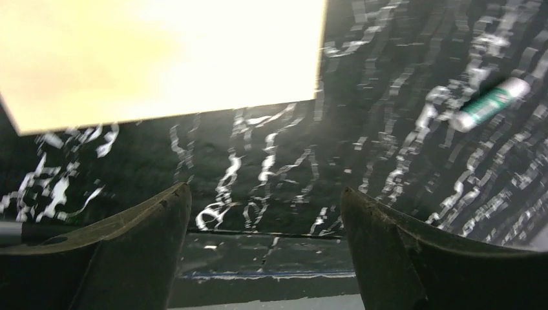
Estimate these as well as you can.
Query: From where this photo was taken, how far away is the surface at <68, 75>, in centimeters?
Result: Approximately 18.1 cm
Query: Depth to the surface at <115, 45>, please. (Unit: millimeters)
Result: Approximately 181 mm
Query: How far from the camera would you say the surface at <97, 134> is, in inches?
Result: Approximately 8.1 in
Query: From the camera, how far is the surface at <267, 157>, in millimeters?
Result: Approximately 267 mm
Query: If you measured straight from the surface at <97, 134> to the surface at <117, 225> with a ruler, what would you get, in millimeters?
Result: Approximately 146 mm
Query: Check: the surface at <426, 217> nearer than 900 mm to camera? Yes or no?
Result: Yes
